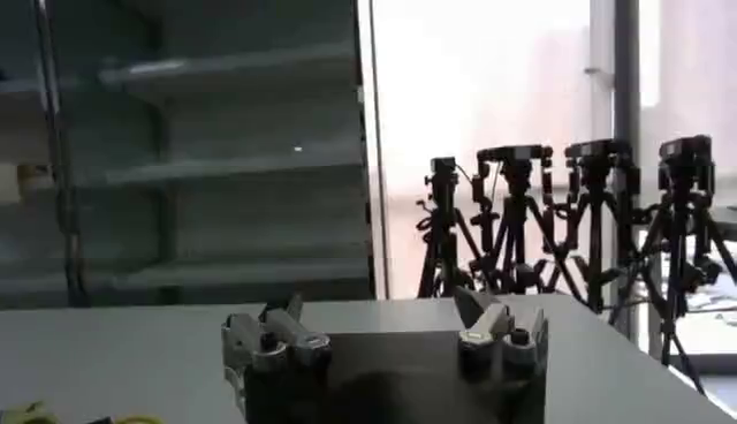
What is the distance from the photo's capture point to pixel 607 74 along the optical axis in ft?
5.392

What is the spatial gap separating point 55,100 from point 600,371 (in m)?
1.505

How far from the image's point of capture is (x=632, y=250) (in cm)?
127.7

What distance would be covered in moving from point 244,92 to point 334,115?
37.0 cm

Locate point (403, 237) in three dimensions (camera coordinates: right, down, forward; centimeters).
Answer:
(13.2, 8.1, 166.0)

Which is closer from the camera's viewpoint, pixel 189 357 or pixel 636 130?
pixel 189 357

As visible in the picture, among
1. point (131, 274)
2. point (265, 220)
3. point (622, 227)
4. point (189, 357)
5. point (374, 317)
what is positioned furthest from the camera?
point (265, 220)

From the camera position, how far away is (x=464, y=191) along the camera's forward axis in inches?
62.72

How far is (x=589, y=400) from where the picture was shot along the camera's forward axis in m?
0.352

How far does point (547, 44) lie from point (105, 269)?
1942 mm

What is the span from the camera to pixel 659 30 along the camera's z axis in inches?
62.90

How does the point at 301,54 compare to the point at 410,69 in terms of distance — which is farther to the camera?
the point at 410,69

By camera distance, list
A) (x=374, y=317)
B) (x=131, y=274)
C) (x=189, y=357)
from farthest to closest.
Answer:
(x=131, y=274), (x=374, y=317), (x=189, y=357)

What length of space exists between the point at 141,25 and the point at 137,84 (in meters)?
0.372

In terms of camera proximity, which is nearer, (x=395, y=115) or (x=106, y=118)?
(x=106, y=118)

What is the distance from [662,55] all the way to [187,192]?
2.107 meters

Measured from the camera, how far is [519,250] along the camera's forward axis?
132.9cm

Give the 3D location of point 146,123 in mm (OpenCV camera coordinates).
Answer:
(-914, -384, 1528)

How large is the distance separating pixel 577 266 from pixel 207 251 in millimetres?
1483

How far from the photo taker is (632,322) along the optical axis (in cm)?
168.0

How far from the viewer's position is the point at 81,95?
4.019 feet

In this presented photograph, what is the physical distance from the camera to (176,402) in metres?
0.397

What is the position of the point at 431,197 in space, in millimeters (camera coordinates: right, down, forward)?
(204, -76, 1342)
